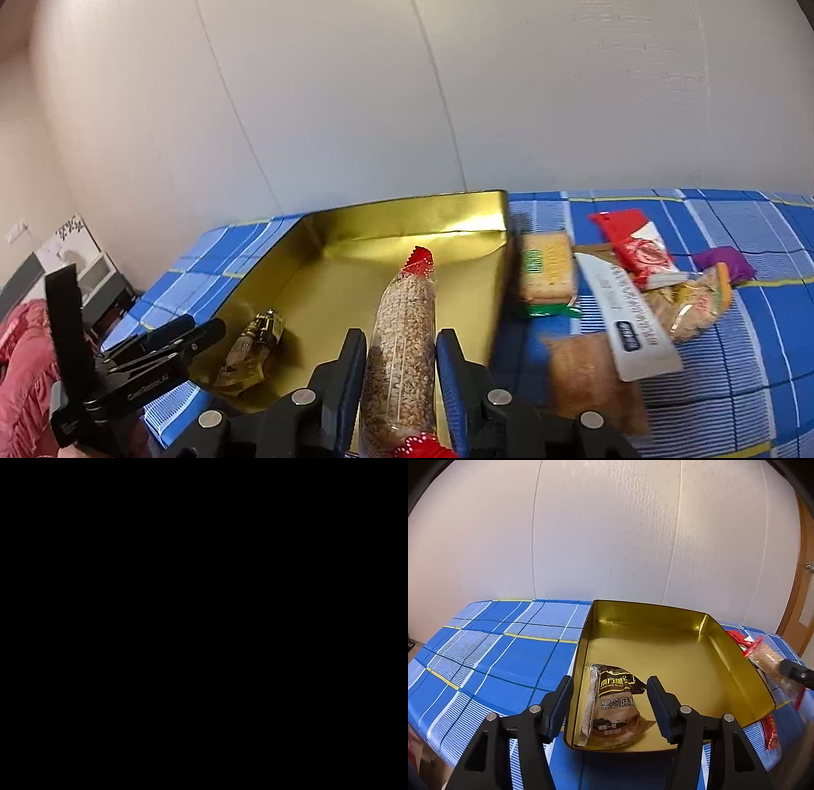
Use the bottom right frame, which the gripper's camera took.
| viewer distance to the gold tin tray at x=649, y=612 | 0.329 m. |
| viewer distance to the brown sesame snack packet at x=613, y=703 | 0.147 m. |
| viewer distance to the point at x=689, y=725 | 0.062 m. |
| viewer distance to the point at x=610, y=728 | 0.130 m. |
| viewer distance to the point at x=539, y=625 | 0.316 m. |
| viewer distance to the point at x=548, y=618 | 0.342 m. |
